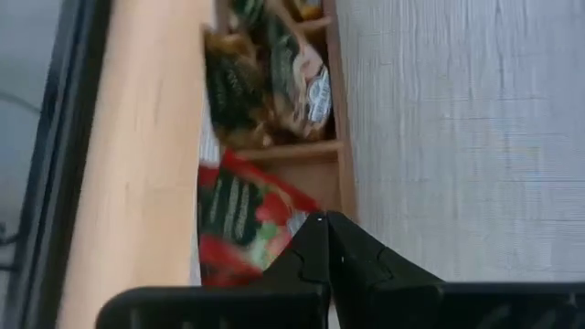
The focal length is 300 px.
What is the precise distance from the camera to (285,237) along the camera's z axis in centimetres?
14.9

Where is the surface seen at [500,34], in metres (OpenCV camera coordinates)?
(0.142, -0.092, 0.203)

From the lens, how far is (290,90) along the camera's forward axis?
15.3cm

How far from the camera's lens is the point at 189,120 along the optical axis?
24.0 centimetres

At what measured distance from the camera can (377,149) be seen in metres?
0.208

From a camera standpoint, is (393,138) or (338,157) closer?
(338,157)

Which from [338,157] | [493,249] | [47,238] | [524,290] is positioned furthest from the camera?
[47,238]

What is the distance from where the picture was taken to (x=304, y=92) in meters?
0.157

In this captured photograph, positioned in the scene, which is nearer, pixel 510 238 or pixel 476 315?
pixel 476 315

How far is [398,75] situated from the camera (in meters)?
0.212

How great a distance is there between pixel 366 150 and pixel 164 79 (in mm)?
178

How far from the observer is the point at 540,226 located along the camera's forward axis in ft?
0.594

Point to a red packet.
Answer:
(242, 215)

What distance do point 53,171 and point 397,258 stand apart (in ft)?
0.914

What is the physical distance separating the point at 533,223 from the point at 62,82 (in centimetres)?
37.1

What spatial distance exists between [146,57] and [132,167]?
0.098m

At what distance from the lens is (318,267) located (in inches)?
2.57

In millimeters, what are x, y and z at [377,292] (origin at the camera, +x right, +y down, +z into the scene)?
(16, 24, 56)
